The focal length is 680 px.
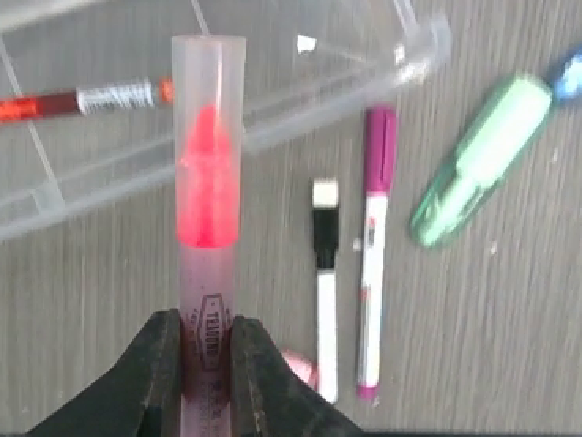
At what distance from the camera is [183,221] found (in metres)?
0.131

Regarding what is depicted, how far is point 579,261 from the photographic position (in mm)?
331

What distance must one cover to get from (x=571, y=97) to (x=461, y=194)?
0.062m

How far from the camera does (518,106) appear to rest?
31.1 cm

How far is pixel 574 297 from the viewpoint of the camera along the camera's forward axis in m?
0.333

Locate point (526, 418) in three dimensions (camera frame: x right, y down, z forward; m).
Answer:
(0.113, 0.098, 0.343)

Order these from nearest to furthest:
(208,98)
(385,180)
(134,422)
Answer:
1. (134,422)
2. (208,98)
3. (385,180)

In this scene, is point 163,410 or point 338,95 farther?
point 338,95

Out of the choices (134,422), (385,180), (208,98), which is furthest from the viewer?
(385,180)

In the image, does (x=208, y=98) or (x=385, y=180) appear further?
(x=385, y=180)

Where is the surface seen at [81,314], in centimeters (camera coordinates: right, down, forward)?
(-11.5, 5.2, 36.0)

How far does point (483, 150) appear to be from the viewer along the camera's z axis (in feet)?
1.037

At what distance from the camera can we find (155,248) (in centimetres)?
35.2

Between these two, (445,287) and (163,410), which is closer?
(163,410)

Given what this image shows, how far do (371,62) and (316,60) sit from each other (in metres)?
0.026

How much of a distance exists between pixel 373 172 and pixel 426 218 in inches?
1.30

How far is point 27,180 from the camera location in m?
0.353

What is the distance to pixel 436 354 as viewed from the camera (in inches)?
13.53

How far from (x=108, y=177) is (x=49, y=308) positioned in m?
0.081

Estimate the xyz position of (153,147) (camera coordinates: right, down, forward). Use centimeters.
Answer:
(-7.1, -3.6, 34.5)

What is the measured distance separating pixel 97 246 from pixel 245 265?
0.264ft

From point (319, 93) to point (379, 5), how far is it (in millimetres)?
48

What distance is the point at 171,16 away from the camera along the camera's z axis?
13.20 inches
